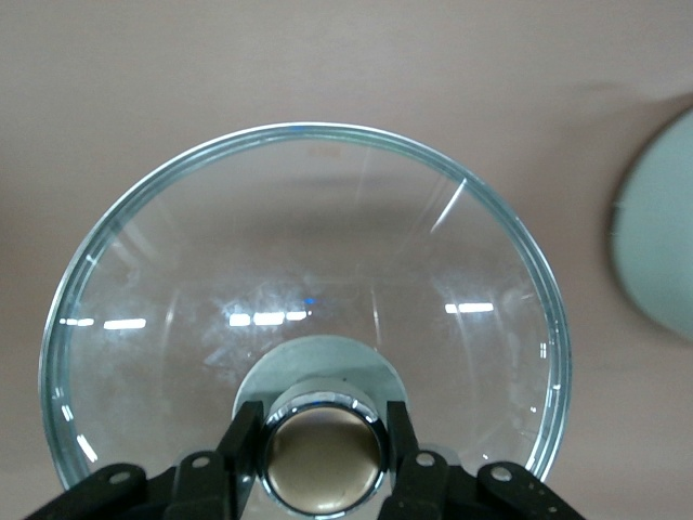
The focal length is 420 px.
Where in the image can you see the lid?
(303,272)

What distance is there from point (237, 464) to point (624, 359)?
0.50 metres

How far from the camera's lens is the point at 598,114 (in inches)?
15.42

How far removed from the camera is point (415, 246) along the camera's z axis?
34.9cm

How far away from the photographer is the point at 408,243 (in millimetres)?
350

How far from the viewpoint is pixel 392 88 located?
38.0 centimetres

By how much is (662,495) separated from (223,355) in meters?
0.62

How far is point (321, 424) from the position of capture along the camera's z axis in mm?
136

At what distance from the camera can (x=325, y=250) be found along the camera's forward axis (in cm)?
35.7

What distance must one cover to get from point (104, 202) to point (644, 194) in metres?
0.51

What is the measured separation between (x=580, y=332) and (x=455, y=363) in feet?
0.66

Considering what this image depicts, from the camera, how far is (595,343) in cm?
46.8

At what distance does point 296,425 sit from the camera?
13.6cm

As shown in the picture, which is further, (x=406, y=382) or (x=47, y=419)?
(x=406, y=382)

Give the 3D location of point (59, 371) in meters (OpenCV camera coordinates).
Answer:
(-0.131, 0.048, 0.187)

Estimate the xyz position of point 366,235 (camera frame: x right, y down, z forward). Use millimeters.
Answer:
(14, -24, 351)

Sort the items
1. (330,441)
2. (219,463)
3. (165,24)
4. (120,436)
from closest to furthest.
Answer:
(219,463)
(330,441)
(120,436)
(165,24)

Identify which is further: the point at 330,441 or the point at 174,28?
the point at 174,28
